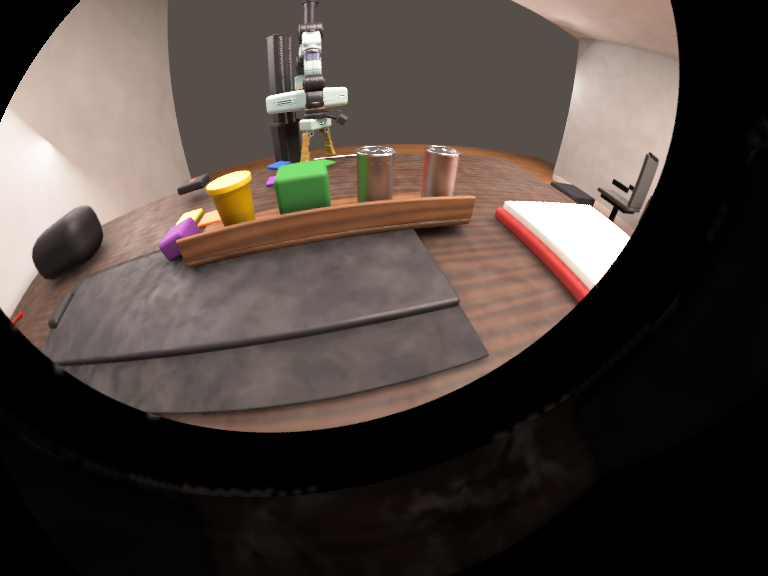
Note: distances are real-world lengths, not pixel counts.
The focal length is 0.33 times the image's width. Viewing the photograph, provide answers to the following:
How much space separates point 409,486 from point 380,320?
0.533 ft

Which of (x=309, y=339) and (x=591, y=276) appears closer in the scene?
(x=309, y=339)

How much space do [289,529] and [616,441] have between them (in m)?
0.283

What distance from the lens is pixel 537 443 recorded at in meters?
0.170

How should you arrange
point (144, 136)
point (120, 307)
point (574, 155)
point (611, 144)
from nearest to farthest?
point (120, 307) < point (144, 136) < point (611, 144) < point (574, 155)

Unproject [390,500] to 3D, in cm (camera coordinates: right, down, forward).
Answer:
(0.5, 16.3, 14.5)

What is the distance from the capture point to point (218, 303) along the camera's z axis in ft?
0.850

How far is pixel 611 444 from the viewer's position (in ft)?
0.422

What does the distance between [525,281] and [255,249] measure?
390 millimetres

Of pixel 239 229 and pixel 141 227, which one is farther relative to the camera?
pixel 141 227

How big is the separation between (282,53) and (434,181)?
35.54 inches

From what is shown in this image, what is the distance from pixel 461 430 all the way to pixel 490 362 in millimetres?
227

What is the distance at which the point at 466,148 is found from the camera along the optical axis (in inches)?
164.22

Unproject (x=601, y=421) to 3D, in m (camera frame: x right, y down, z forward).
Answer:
(0.199, 0.122, 0.146)

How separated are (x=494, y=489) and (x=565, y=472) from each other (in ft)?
0.250

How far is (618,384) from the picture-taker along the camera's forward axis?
136 mm

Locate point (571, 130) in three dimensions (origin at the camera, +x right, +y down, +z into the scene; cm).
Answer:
(302.7, -254.2, 270.2)

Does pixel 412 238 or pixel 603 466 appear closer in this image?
pixel 603 466

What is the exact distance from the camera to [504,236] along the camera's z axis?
0.413 meters

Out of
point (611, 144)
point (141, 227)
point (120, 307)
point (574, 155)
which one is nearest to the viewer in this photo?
point (120, 307)

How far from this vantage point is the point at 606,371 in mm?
165

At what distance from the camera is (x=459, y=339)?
248 millimetres

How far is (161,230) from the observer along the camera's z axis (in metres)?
0.436
